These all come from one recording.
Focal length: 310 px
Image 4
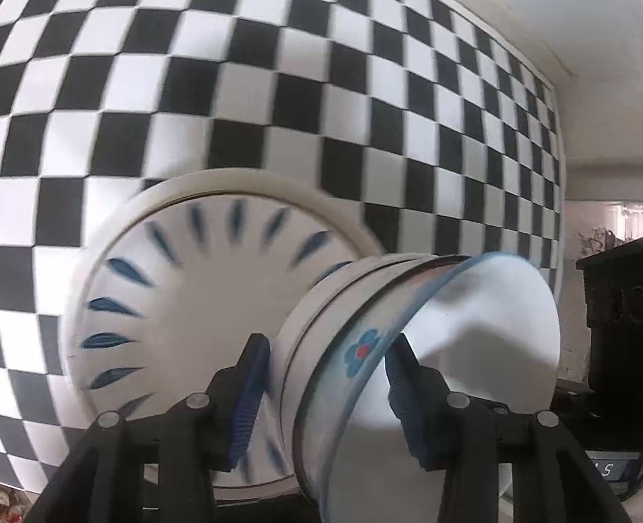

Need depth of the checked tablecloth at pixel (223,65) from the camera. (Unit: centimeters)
15.5
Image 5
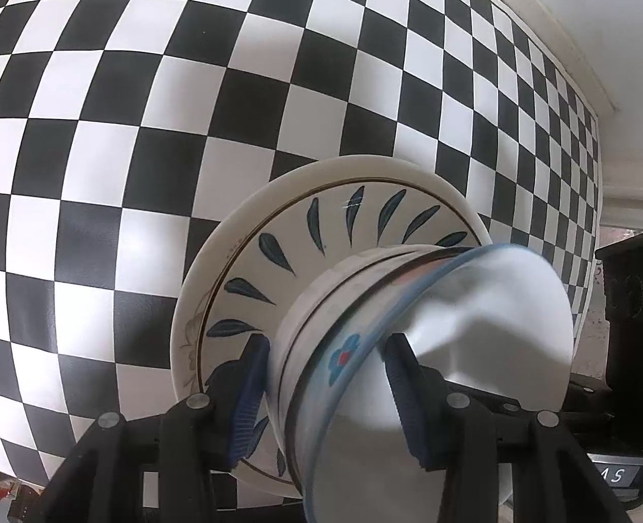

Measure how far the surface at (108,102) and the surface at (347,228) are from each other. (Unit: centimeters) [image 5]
13.1
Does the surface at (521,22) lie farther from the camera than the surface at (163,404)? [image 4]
yes
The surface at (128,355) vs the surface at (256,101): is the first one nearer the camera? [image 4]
yes
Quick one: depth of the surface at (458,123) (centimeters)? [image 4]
23.7
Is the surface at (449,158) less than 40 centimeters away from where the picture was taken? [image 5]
yes
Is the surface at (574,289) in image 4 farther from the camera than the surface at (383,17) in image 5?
yes
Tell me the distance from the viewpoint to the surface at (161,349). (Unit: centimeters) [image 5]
14.1
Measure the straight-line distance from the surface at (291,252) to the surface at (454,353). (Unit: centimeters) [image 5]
10.1
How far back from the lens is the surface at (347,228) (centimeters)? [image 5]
13.5
